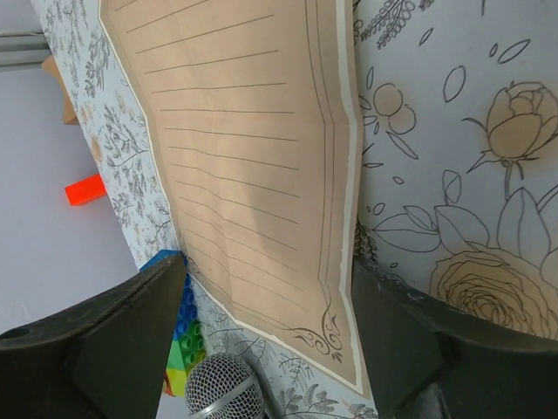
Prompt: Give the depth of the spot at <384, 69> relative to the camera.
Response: about 0.12 meters

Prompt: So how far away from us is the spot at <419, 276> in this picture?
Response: about 0.13 meters

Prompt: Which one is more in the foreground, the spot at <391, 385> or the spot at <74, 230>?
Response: the spot at <391, 385>

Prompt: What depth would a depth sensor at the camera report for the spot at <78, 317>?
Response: about 0.08 meters

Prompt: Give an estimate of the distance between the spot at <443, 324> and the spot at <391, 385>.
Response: about 0.03 meters

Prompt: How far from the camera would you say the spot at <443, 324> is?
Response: about 0.08 meters

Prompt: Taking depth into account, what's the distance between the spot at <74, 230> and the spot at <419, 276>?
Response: about 0.47 meters

